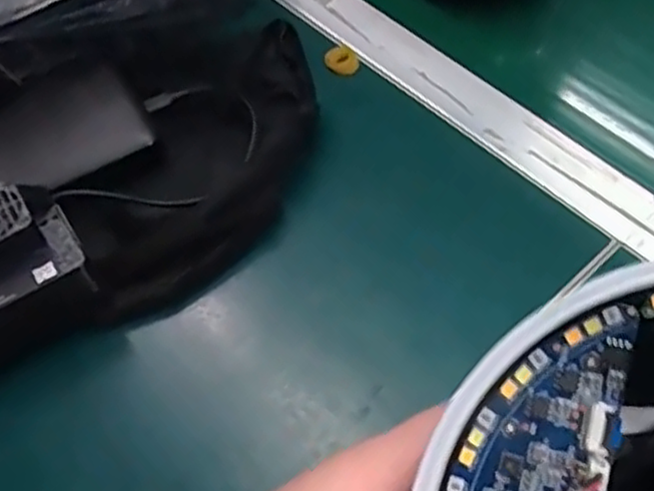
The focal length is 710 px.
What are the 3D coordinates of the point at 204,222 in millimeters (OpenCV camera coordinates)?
(-63, -12, 371)

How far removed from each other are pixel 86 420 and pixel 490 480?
251 millimetres

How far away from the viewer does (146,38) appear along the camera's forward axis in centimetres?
43.4

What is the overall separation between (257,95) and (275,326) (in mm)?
138

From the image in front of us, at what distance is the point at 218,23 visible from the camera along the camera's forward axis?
457 mm

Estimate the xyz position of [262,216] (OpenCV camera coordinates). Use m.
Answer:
(-0.034, -0.015, 0.382)

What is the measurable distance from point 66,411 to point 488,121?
0.286 m

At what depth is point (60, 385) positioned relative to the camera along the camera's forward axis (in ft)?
1.167

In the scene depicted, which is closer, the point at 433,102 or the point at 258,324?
the point at 258,324

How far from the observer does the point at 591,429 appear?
0.153 meters

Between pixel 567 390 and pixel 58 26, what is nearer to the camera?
pixel 567 390

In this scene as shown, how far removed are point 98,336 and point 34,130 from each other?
13.6 cm

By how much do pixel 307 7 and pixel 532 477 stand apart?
40.7 cm

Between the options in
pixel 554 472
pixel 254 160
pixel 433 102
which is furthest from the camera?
pixel 433 102

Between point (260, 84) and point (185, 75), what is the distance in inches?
1.83

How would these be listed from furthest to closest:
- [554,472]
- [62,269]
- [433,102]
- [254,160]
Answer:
1. [433,102]
2. [254,160]
3. [62,269]
4. [554,472]

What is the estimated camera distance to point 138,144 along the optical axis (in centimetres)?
40.0

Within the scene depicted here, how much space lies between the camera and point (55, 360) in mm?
358

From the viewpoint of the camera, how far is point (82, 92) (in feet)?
1.395

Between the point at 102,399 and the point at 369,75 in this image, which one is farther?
the point at 369,75

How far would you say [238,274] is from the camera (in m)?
0.379

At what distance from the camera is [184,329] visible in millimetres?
366

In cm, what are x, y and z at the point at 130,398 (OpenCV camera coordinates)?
(-9.7, 7.6, 35.6)
